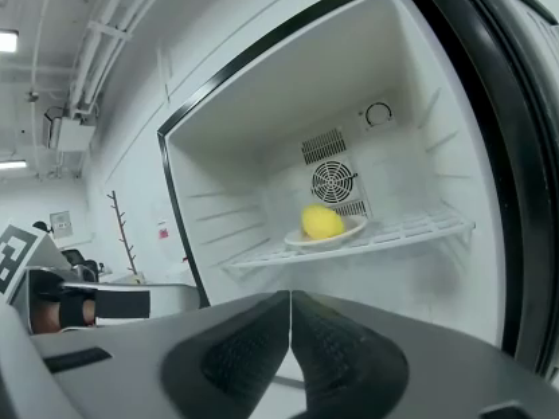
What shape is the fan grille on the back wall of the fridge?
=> The fan grille is round.
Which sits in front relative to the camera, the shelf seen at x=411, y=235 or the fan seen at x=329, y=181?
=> the shelf
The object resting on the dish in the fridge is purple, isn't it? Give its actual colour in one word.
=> Yellow
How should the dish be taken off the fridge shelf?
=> Keep it level while lifting it so the item on it doesn't roll off.
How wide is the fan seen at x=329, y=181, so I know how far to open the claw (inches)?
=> 3.3 inches
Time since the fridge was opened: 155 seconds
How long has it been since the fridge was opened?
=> 155 seconds
